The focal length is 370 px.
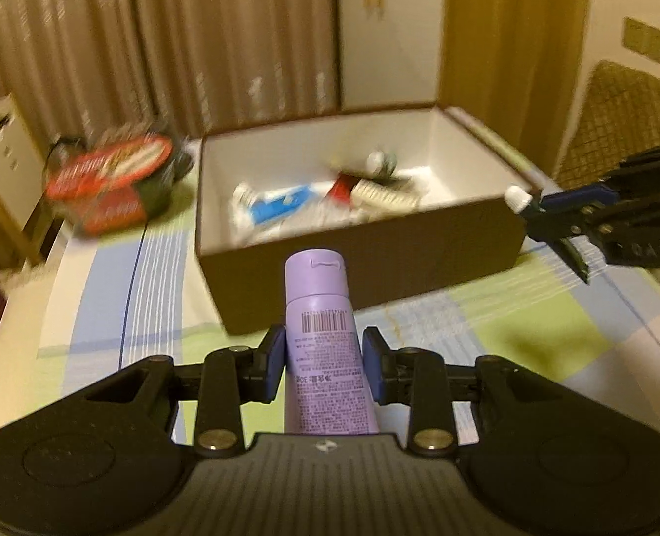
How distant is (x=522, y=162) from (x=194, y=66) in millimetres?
1304

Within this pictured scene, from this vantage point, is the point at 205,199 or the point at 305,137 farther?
the point at 305,137

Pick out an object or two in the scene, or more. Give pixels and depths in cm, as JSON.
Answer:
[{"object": "blue-and-white tube", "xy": [280, 204], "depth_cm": 48.5}, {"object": "purple tube", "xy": [327, 348], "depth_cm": 13.9}, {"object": "checked tabletop", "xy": [530, 324], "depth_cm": 35.1}, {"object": "brown box", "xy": [358, 270], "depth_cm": 33.6}, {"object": "white tube", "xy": [382, 194], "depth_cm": 44.9}]

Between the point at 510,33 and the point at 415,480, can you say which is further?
the point at 510,33

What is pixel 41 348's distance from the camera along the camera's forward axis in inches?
13.13

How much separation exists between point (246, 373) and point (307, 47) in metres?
1.54

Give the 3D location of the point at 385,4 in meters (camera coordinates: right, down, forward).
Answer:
(0.164, -0.760, 0.860)

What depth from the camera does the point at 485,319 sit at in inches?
14.25

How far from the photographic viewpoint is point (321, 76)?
1418mm

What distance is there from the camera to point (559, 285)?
386 millimetres

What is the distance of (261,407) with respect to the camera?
0.30m

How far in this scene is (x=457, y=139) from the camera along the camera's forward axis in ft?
1.52

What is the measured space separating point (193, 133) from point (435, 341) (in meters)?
1.50

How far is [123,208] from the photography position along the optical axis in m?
0.45

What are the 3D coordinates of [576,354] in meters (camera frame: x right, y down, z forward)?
(0.258, 0.095, 0.317)

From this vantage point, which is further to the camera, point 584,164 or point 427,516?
point 584,164

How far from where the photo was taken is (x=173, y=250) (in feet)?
1.48
